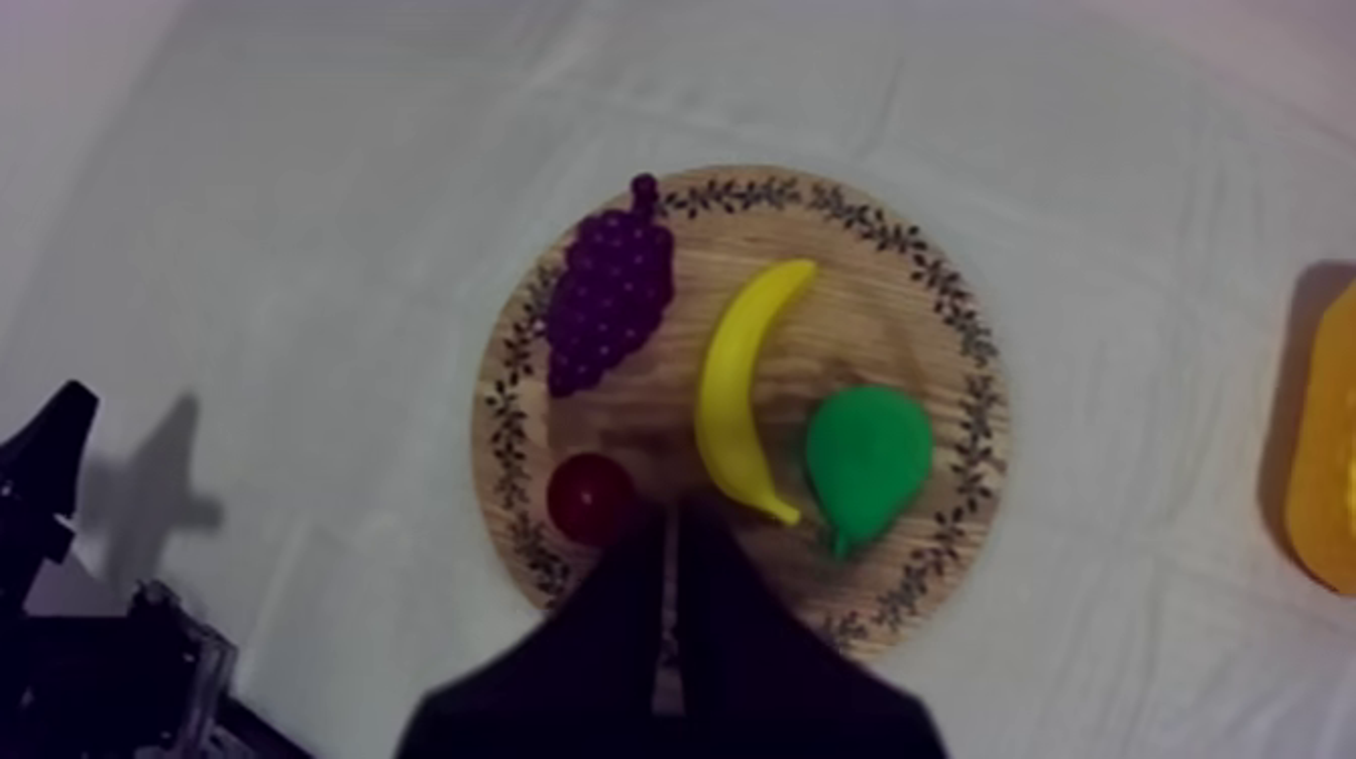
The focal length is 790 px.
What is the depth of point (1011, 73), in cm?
47.5
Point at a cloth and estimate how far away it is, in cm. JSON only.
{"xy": [350, 152], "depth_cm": 51.1}
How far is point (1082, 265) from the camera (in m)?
0.442
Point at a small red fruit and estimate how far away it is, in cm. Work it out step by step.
Location: (590, 489)
Endpoints: (559, 529), (621, 468)
Size in pixels = √((621 - 559)² + (529 - 468)²) = 87 px
Real size ≈ 4.6 cm
Distance from the camera = focal length × real size / size in pixels = 790 × 4.6 / 87 = 41.8 cm
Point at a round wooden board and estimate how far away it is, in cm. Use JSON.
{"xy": [882, 328], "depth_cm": 44.1}
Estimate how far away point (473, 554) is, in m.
0.439
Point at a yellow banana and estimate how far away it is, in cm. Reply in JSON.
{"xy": [727, 430], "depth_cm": 41.0}
